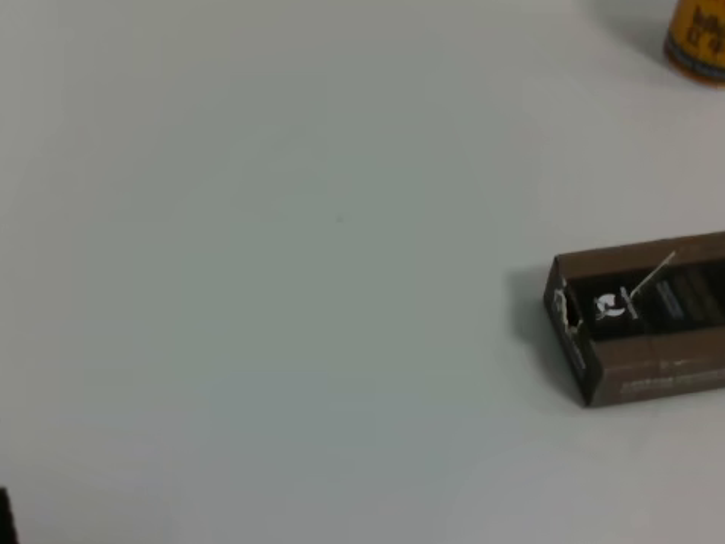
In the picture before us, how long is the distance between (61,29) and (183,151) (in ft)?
0.46

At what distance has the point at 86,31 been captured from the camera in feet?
1.92

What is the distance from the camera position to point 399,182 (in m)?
0.51

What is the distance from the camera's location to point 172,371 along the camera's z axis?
0.42 meters

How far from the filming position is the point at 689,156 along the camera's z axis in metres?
0.54

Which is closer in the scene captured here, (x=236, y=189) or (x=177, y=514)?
(x=177, y=514)

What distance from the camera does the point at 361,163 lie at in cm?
52.0

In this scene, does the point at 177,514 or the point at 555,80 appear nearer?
the point at 177,514

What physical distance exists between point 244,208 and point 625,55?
278 millimetres

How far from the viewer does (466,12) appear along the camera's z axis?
2.058 feet

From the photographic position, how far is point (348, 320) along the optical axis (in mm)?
445

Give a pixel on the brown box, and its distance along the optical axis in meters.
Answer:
(695, 311), 0.419 meters

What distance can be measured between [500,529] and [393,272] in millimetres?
144

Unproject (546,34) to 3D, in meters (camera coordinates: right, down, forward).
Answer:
(0.119, -0.155, 0.616)

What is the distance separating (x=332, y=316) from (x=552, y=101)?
217mm

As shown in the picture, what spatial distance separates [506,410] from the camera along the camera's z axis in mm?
418

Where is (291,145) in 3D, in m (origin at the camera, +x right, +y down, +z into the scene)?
(-0.040, -0.072, 0.527)
